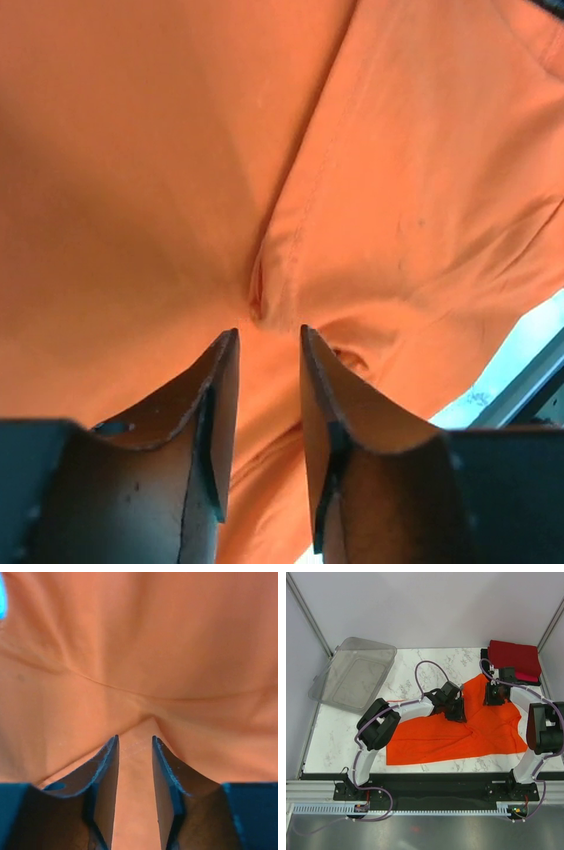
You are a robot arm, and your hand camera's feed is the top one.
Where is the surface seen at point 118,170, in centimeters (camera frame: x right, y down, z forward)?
(-4.7, -3.2, 13.0)

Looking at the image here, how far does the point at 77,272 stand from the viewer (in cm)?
13.3

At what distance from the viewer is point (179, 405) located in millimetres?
86

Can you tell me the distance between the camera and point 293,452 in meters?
0.205

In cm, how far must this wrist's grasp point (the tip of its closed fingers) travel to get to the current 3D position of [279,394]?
5.8

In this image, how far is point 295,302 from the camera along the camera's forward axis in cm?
18.2

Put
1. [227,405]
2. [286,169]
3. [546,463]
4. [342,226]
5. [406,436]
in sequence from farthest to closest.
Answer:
[342,226] → [286,169] → [227,405] → [406,436] → [546,463]

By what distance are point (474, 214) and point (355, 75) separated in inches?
4.18

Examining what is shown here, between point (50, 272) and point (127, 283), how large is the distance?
0.076 feet

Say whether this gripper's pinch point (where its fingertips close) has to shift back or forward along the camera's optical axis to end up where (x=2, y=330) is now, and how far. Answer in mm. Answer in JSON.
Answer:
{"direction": "back", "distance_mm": 22}

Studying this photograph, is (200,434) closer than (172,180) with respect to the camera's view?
Yes

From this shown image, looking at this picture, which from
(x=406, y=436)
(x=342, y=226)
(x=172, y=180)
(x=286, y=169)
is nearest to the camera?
(x=406, y=436)

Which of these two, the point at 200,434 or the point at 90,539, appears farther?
the point at 200,434

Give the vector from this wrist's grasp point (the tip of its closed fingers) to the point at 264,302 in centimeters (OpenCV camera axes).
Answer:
(-0.2, -1.2, 2.2)

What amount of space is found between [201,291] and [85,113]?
2.64 inches

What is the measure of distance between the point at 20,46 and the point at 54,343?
0.264 ft

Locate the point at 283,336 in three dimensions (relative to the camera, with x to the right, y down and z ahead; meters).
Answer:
(0.001, 0.022, 0.189)

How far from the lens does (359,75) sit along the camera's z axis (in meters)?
0.164

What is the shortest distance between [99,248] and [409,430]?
102 millimetres

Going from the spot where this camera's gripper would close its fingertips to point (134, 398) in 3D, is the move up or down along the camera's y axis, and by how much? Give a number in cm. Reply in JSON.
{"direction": "down", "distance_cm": 2.2}

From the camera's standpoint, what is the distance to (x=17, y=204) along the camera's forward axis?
0.118 m

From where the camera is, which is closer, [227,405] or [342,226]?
[227,405]

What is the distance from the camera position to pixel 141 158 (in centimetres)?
13.3

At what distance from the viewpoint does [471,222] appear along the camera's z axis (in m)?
0.234

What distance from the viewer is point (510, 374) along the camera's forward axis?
349mm

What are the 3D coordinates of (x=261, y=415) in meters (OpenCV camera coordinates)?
(-0.009, 0.057, 0.197)

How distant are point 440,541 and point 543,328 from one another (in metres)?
0.370
